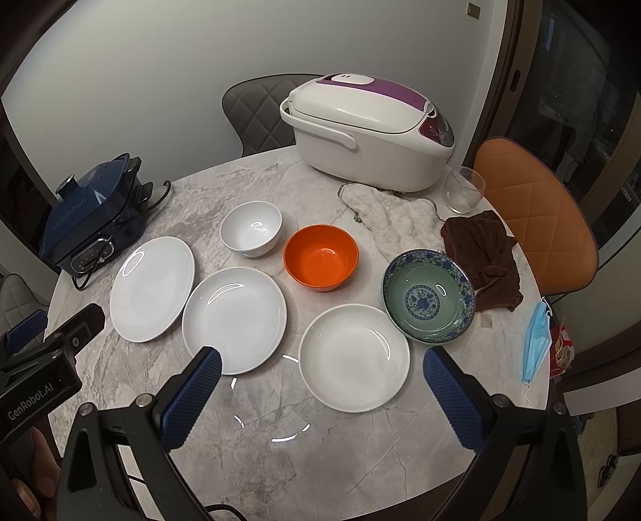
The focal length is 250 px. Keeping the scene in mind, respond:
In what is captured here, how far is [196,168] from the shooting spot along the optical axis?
0.95m

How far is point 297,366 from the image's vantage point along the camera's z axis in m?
0.34

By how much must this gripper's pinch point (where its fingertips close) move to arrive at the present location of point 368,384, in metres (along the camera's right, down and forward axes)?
(0.063, 0.114, 0.186)

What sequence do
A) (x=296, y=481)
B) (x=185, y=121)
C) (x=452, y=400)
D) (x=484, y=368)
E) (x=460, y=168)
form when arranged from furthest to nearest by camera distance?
(x=185, y=121) > (x=460, y=168) > (x=484, y=368) > (x=296, y=481) > (x=452, y=400)

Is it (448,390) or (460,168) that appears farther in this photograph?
(460,168)

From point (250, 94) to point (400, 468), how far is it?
1106mm

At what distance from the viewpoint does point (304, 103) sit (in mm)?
379

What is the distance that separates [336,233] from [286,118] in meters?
0.26

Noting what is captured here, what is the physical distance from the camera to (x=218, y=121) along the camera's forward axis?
0.80 meters

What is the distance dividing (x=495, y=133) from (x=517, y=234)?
1.08 m

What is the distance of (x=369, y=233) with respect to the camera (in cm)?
45.8

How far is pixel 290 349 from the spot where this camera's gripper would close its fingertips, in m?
0.24

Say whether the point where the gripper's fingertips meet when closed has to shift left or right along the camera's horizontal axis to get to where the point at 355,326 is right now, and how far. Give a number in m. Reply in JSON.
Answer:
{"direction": "right", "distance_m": 0.047}

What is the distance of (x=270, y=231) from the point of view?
17.93 inches

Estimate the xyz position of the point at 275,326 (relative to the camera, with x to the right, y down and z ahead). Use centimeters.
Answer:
(-7.3, 7.6, 37.0)

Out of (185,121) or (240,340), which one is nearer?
(240,340)

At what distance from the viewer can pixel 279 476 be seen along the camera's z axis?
262 millimetres

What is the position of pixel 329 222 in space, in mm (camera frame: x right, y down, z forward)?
(15, -107, 473)

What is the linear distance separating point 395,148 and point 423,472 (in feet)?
1.71

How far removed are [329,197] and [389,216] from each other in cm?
14.3

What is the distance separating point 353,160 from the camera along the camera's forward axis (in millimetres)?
426

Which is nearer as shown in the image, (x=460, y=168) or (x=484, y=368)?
(x=484, y=368)

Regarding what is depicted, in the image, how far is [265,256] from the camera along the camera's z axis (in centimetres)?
43.9

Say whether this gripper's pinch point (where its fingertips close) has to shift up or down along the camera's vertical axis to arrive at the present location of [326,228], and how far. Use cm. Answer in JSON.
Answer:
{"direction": "up", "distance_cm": 11.8}

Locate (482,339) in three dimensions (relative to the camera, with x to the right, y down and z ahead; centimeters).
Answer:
(27.6, 10.7, 34.8)

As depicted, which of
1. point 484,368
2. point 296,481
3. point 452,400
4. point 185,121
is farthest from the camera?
point 185,121

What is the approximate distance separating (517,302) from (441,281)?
7.06 inches
